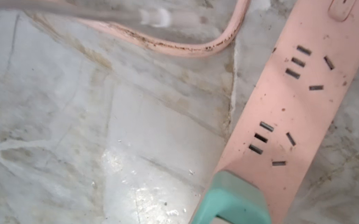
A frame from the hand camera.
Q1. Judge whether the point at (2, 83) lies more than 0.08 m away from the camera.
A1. yes

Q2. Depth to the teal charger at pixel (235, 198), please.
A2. Roughly 0.082 m.

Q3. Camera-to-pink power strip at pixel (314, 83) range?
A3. Somewhere near 0.113 m.

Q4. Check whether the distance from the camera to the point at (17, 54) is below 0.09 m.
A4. no

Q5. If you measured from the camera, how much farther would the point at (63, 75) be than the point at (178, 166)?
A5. Roughly 0.026 m.

